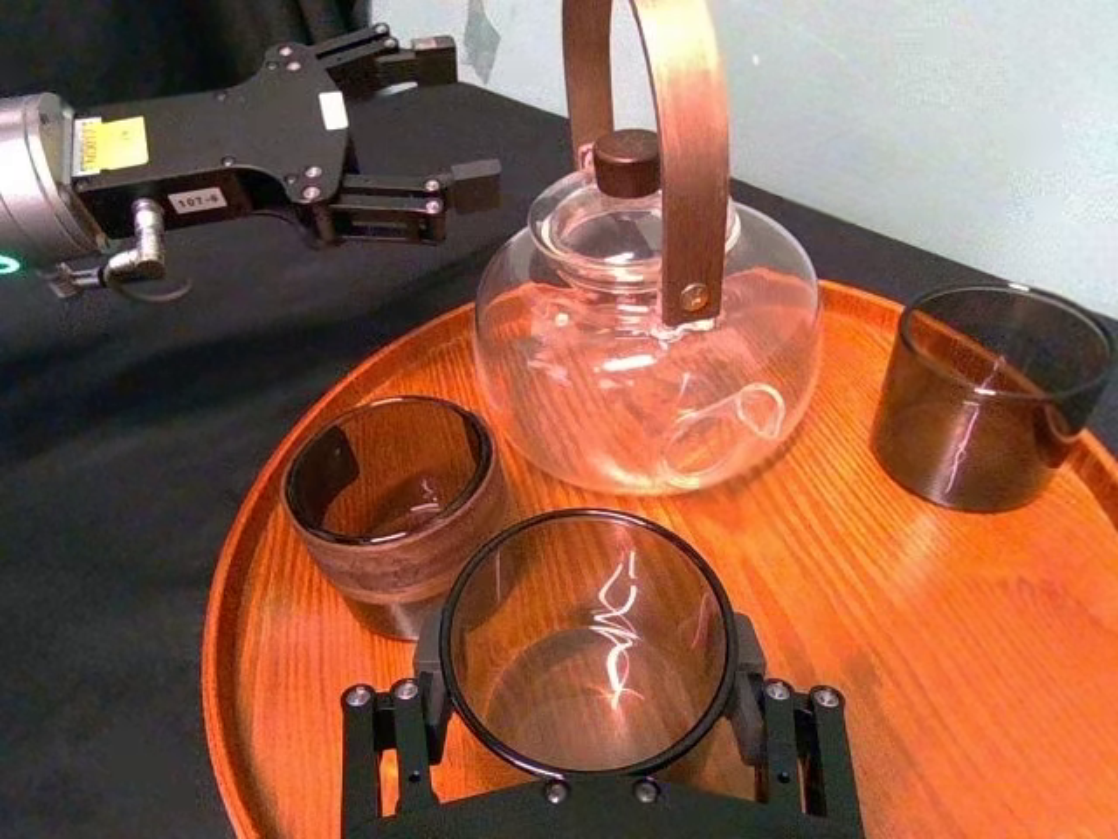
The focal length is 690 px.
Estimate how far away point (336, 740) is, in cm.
21.7
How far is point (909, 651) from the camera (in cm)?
21.7
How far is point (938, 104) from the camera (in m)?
0.35
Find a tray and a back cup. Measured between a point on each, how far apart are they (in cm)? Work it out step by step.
Tray: at (909, 647), depth ≈ 21.8 cm
Back cup: at (986, 394), depth ≈ 21.6 cm
Gap across the image ≈ 8.4 cm
Depth gap = 21.8 − 21.6 = 0.2 cm
Straight-line distance = √(gap across the image² + depth gap²) = √(8.4² + 0.2²) = 8.4 cm
